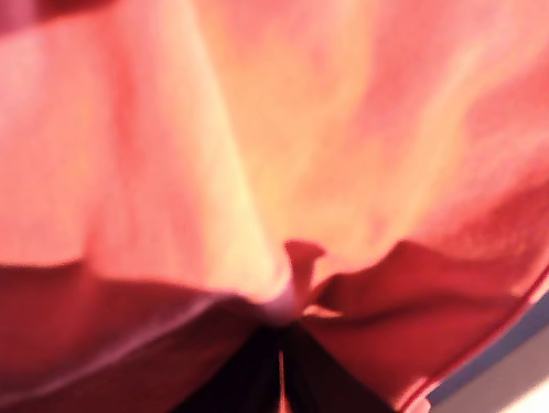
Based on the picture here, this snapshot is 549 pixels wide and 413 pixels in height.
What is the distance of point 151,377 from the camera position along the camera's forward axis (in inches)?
4.45

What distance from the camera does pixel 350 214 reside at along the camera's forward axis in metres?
0.113

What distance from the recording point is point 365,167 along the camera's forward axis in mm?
107

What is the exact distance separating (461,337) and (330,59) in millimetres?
91

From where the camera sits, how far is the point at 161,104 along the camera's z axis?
81mm

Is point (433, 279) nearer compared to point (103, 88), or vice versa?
point (103, 88)

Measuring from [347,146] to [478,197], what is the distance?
0.045 m

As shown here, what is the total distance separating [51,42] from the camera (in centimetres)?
7.3

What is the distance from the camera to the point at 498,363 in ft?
0.670

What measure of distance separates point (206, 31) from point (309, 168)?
35 millimetres

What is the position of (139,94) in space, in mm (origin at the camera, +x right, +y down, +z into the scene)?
(-21, -18, 79)

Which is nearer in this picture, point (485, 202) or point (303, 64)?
point (303, 64)

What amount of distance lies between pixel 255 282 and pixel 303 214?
0.059ft

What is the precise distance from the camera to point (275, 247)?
10.7 centimetres

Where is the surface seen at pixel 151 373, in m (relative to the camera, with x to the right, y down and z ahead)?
(-0.028, 0.038, 0.113)

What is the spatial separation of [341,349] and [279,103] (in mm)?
73

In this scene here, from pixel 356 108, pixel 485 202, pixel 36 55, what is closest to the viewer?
pixel 36 55

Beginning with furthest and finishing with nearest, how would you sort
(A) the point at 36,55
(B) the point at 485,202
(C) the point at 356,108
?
(B) the point at 485,202 → (C) the point at 356,108 → (A) the point at 36,55

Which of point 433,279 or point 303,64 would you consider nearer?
point 303,64

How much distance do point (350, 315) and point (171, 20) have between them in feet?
0.295

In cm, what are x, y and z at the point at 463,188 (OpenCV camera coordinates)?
(4.6, -0.4, 12.4)

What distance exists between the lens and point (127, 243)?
0.305 ft

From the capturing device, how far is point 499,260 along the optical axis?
0.136m
